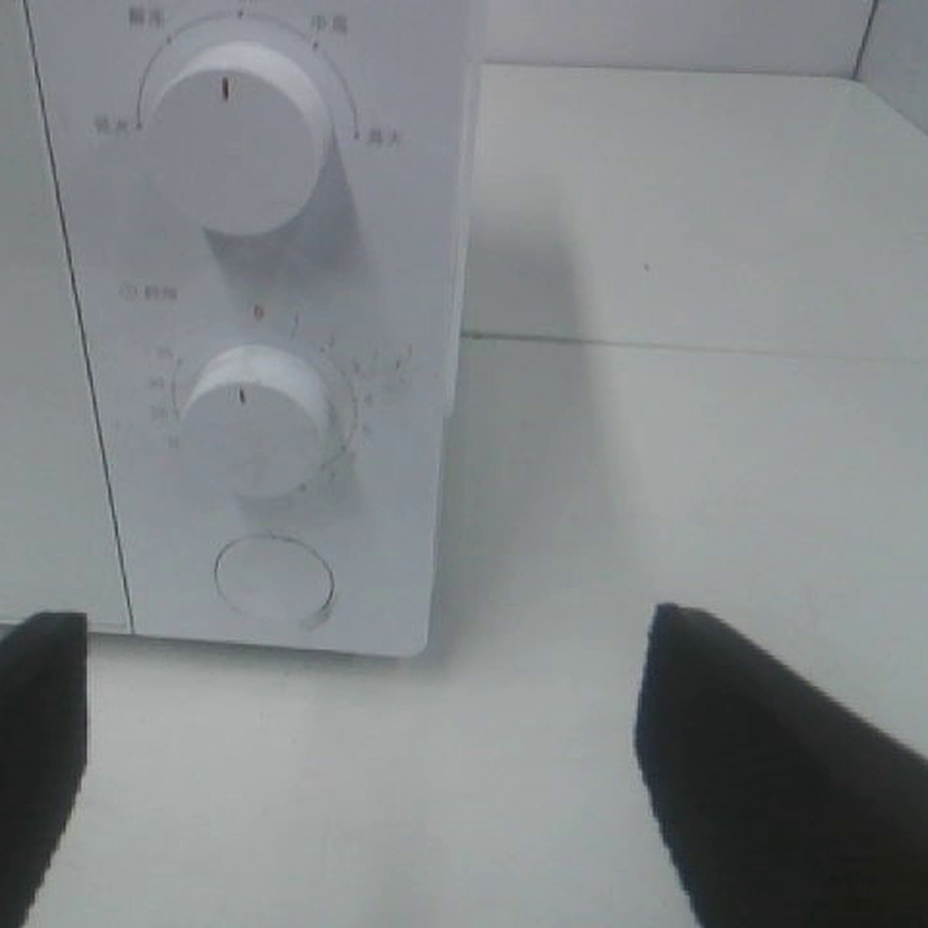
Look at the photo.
- the round button width: 3.6 cm
